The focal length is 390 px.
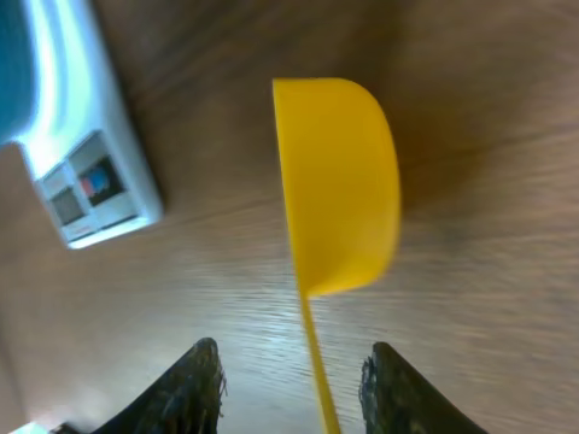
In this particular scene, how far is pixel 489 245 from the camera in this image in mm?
123

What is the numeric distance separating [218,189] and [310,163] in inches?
4.60

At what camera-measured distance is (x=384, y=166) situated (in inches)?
4.12

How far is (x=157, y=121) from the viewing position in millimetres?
231

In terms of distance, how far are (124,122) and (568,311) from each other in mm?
230

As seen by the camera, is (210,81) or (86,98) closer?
(210,81)

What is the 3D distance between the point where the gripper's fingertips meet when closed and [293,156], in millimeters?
50

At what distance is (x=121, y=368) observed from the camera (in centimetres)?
38.1

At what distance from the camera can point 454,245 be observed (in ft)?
0.428

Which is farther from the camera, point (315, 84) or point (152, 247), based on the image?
point (152, 247)

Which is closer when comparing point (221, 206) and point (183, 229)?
point (221, 206)

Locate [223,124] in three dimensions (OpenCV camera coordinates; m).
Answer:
(-0.032, -0.045, 0.193)

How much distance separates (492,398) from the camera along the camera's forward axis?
135 millimetres

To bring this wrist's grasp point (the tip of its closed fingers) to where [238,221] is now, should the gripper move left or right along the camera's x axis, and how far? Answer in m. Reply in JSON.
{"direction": "left", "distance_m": 0.028}

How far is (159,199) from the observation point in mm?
242

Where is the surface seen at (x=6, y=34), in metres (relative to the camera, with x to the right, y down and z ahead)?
(-0.146, -0.095, 0.203)

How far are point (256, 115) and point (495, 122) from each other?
0.101 meters

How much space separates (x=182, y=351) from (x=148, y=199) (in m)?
0.117

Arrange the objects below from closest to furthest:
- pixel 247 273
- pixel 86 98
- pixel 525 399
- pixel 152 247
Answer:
1. pixel 525 399
2. pixel 247 273
3. pixel 86 98
4. pixel 152 247

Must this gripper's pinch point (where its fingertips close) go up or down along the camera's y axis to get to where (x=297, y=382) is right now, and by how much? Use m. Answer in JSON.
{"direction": "down", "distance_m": 0.052}

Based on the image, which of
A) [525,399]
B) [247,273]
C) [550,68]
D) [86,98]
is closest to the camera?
[550,68]

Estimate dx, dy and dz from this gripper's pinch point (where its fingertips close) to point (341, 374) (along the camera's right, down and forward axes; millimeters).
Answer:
(23, 38, 86)

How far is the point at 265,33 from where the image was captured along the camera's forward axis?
162mm

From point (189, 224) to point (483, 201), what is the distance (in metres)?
0.167

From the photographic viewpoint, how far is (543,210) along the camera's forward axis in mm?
110

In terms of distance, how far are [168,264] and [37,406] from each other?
709mm

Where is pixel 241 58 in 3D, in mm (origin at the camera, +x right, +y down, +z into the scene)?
(-21, -71, 174)
